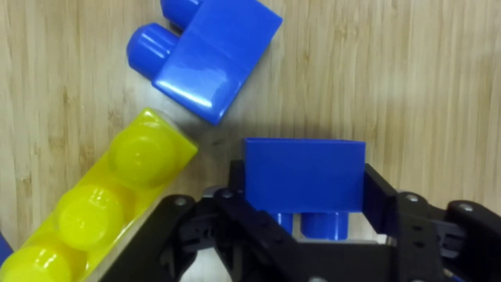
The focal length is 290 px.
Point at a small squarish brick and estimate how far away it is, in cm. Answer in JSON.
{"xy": [304, 176], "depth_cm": 13.9}
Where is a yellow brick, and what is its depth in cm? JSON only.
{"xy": [94, 212], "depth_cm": 11.3}
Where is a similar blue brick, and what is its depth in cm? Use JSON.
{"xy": [211, 59], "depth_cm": 13.7}
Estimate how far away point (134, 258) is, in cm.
8.4
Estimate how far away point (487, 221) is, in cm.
10.6
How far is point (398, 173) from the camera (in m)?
0.19
